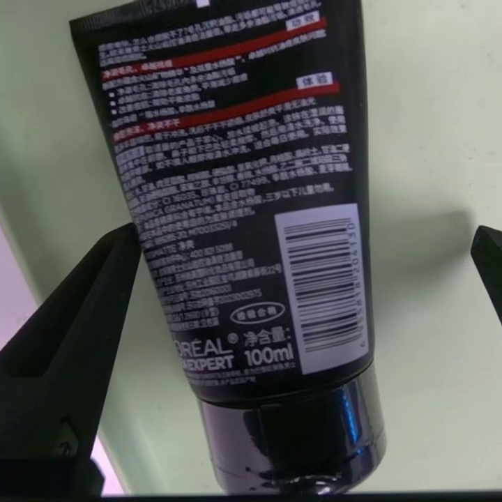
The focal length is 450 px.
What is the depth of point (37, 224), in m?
0.141
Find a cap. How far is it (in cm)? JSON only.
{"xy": [296, 445], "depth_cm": 10.2}
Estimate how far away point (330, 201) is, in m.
0.103
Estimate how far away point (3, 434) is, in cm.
6.5
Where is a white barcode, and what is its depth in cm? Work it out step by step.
Location: (321, 249)
Opposite edges: (315, 208), (339, 364)
Size in pixels = sqrt((339 - 315)^2 + (364 - 208)^2) = 158 px
Physical size ≈ 3.6 cm
Depth = focal length * physical size / size in pixels = 450 * 3.6 / 158 = 10.3 cm
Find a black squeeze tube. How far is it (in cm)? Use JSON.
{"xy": [225, 77], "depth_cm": 11.2}
